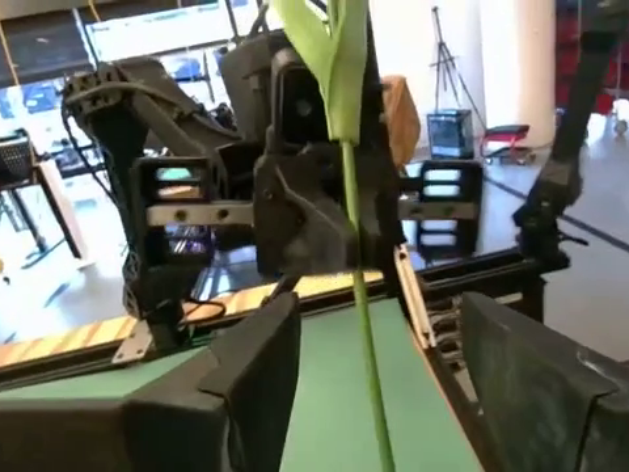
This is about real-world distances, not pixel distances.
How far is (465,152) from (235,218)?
4.250 m

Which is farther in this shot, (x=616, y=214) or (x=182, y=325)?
(x=616, y=214)

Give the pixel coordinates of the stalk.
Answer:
[363, 327]

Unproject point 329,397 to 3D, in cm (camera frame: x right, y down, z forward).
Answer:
(1.8, 19.2, 49.9)

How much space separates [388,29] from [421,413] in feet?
14.461

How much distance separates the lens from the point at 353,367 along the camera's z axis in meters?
0.538

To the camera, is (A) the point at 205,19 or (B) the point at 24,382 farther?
(A) the point at 205,19

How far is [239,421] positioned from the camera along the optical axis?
61mm

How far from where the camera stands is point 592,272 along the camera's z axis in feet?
6.794

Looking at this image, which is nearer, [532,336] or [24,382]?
[532,336]

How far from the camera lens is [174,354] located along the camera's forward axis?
64.5cm

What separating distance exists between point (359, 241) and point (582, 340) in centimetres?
187.5

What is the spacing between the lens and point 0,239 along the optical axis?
4222 millimetres

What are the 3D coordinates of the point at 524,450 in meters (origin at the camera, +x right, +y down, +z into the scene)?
(0.038, 0.038, 0.073)

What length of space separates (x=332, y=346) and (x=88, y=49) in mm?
4359

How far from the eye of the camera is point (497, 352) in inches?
3.20

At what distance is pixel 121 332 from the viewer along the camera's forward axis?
737 mm

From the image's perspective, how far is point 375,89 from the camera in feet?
0.712
